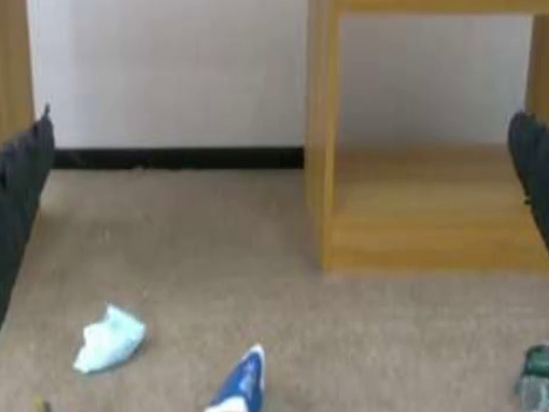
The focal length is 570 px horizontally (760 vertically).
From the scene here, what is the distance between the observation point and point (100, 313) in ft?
3.330

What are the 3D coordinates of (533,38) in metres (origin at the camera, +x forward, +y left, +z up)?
(1.407, -0.641, 0.315)

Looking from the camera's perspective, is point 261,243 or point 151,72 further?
point 151,72

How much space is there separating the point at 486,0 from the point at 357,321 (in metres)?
0.500

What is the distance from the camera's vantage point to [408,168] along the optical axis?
1.353m

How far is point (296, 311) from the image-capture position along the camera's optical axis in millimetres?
1039

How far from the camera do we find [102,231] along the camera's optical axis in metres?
1.257

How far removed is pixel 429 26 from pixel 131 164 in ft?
2.842

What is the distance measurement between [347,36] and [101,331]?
0.917 meters

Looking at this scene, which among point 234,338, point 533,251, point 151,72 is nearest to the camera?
point 234,338

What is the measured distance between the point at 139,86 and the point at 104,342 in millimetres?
762

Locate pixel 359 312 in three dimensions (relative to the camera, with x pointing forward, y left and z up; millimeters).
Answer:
(1037, -151, -142)

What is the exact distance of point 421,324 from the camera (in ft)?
3.334

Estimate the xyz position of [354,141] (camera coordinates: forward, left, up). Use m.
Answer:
(1.577, -0.222, 0.137)

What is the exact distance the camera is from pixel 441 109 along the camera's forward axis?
5.132 feet

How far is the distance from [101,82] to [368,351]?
0.952 meters

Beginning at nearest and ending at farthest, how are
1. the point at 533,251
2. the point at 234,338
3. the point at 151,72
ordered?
1. the point at 234,338
2. the point at 533,251
3. the point at 151,72

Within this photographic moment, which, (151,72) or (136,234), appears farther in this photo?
(151,72)

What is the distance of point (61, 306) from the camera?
3.362 feet

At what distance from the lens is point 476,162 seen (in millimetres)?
1392

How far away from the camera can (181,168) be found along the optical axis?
5.153 ft

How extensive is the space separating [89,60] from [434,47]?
3.089 ft

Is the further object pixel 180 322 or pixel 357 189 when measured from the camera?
pixel 357 189
